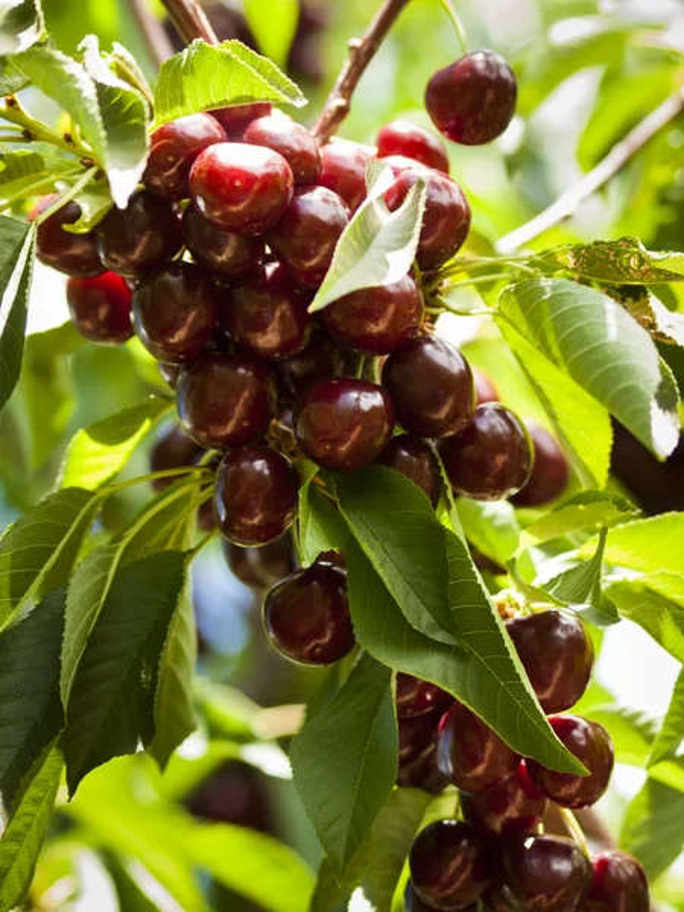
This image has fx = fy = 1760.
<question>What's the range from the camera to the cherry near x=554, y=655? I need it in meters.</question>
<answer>0.441 meters</answer>
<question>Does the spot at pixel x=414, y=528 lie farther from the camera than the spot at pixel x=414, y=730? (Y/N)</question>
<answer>N</answer>
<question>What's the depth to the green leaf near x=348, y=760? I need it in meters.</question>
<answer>0.431 meters</answer>
